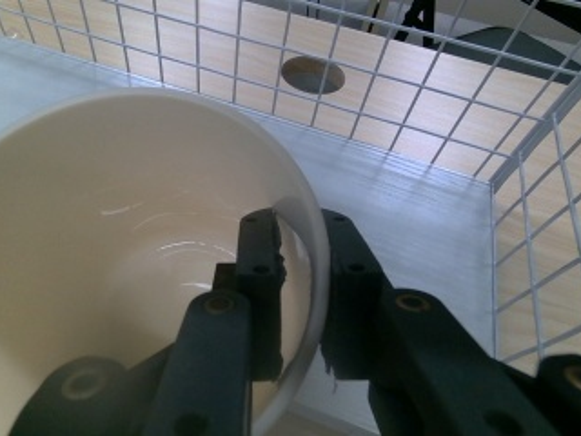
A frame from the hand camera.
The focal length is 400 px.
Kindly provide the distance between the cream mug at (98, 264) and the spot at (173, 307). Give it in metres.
Looks like 0.035 m.
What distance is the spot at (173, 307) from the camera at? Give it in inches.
It's roughly 6.2 in from the lens.
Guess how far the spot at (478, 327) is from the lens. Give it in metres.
About 0.180 m.
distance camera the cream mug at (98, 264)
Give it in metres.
The cream mug at (98, 264) sits about 0.153 m away.
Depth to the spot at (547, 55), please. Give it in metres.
It's about 0.969 m away.
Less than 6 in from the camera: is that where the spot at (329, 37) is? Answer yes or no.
no
